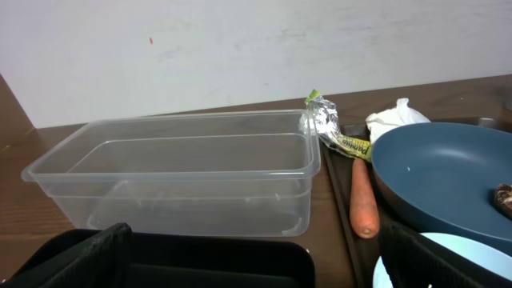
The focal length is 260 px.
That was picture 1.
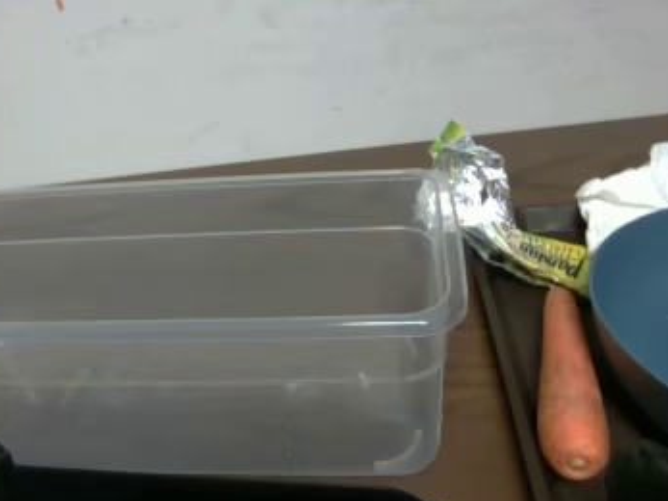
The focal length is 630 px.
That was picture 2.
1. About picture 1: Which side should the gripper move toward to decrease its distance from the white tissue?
Right.
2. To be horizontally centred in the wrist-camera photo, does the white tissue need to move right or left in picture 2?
Left.
